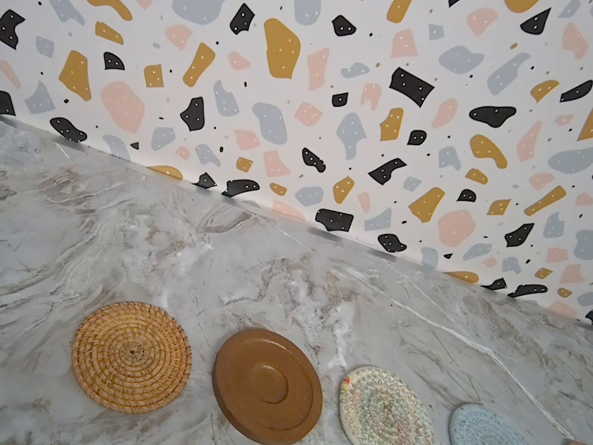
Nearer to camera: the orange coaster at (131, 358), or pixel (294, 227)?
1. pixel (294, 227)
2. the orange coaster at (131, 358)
2
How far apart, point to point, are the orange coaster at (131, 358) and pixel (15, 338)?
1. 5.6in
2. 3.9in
2
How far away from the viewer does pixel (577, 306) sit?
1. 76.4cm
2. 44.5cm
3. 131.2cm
1
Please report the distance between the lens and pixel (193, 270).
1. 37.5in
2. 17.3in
2
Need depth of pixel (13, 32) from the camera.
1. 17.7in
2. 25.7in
1
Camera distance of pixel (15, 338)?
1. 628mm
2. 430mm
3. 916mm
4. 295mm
4
